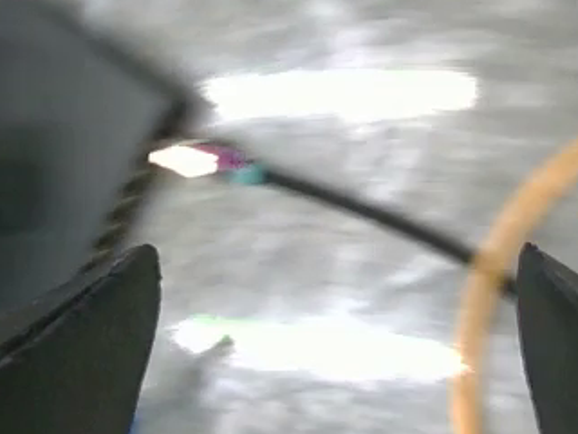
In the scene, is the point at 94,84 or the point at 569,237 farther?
the point at 94,84

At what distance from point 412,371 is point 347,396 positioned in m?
0.031

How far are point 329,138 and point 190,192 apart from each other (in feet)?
0.231

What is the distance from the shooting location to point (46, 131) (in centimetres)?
31.7

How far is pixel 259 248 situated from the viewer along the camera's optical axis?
311mm

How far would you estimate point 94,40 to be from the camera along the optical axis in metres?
0.316

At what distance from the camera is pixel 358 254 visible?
0.292 metres

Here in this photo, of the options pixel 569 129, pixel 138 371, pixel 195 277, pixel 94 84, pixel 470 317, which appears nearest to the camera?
pixel 138 371

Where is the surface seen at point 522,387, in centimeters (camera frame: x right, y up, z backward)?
(9.1, -6.6, -27.1)

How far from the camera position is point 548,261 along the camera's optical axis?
130 millimetres

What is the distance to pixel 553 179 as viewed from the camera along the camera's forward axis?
0.256 meters

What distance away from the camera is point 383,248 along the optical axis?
0.287 meters

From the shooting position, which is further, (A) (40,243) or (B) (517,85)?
(A) (40,243)

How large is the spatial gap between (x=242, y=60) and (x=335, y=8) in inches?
1.82

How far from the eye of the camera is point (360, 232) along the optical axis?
29.1 cm

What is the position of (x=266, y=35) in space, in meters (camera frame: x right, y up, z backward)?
(-0.009, 0.076, -0.296)

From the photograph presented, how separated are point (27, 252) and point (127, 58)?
3.81 inches

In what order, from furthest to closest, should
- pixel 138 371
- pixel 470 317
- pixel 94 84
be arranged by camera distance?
pixel 94 84 > pixel 470 317 > pixel 138 371

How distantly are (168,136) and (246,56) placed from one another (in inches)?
1.89

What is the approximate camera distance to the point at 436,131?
0.272 meters

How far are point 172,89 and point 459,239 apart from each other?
13.9 cm

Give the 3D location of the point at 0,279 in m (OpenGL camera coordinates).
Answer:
(-0.130, -0.028, -0.338)

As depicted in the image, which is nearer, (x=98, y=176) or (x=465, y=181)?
(x=465, y=181)
